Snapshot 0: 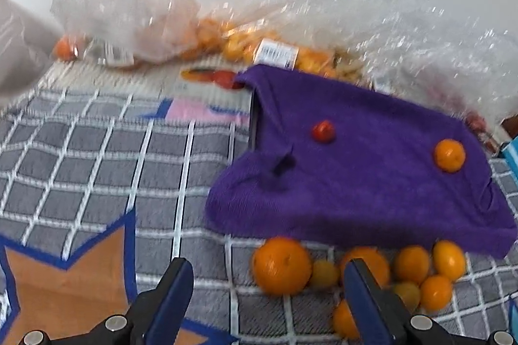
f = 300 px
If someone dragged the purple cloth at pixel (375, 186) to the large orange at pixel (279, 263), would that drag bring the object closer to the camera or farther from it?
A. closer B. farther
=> A
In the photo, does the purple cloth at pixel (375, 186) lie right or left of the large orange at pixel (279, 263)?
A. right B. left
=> A
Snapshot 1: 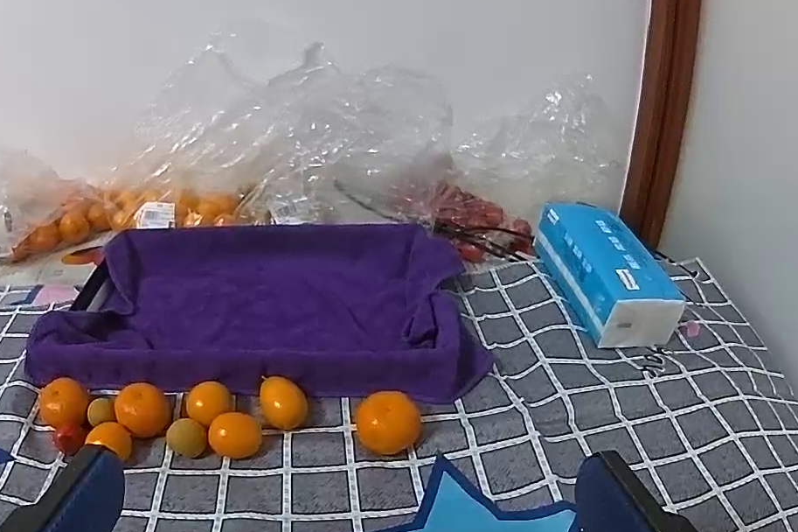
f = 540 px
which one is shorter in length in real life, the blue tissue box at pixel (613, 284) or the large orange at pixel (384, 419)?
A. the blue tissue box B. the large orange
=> B
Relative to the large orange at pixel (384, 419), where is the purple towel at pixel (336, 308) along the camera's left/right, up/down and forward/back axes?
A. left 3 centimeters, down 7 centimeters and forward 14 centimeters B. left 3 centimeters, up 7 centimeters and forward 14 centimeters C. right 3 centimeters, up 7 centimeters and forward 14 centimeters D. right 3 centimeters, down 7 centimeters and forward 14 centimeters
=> B
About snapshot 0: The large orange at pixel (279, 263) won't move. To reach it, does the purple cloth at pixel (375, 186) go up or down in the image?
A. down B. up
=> A
